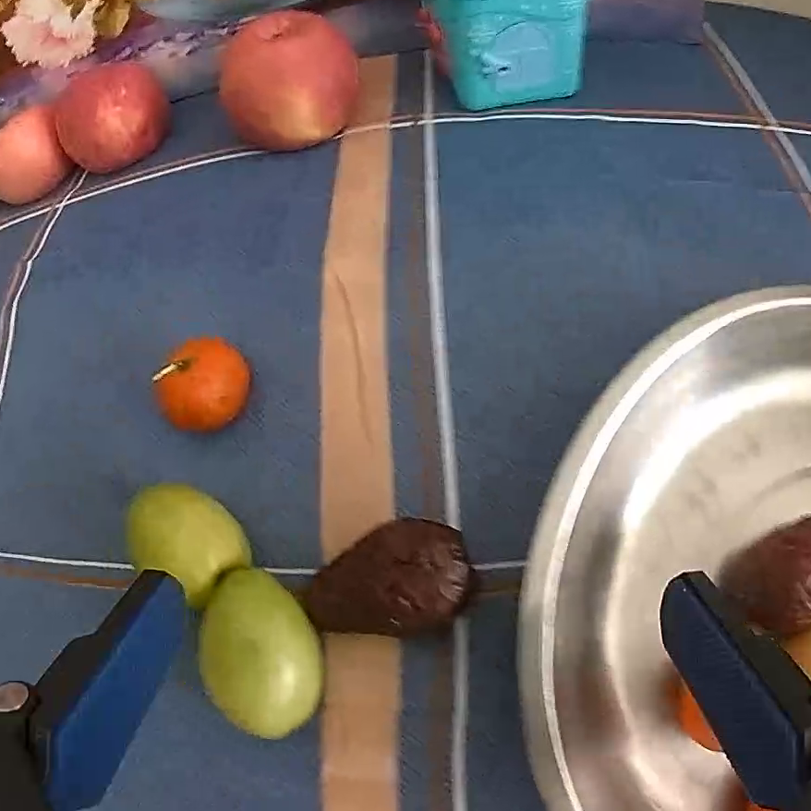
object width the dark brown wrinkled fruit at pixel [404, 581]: 1.3 inches
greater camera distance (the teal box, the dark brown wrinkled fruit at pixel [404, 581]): the teal box
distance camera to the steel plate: 7.4 inches
